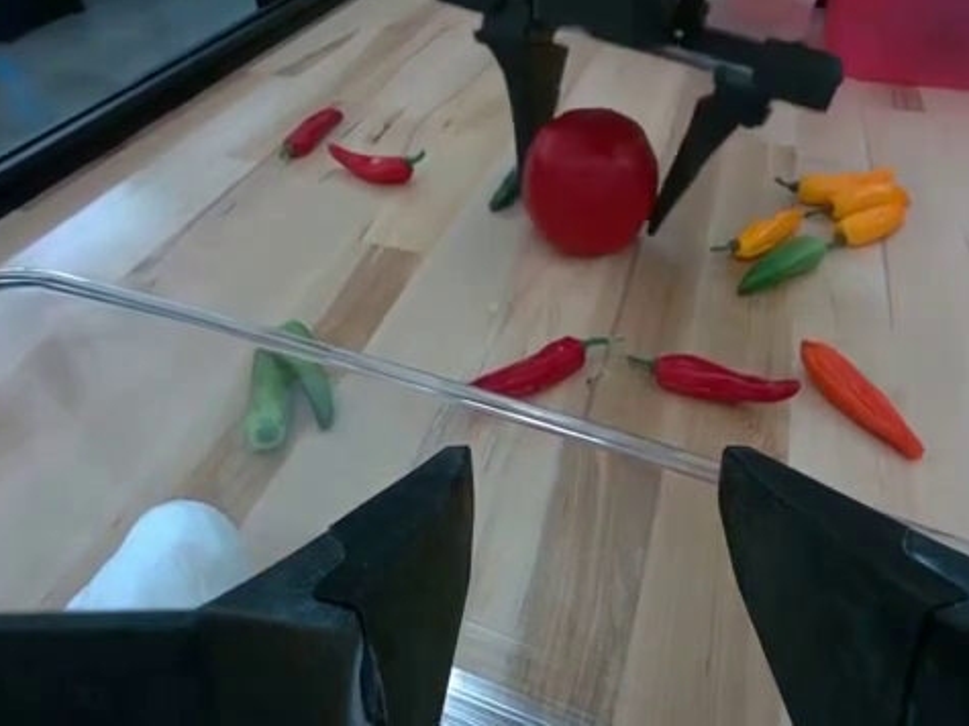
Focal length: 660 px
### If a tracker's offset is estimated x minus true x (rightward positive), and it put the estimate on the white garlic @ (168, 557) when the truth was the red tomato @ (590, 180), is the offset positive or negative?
negative

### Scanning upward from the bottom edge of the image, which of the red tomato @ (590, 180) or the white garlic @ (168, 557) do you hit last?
the red tomato

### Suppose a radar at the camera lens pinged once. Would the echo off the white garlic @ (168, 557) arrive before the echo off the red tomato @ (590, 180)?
yes

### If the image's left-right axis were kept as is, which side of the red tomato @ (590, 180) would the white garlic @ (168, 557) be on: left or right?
left

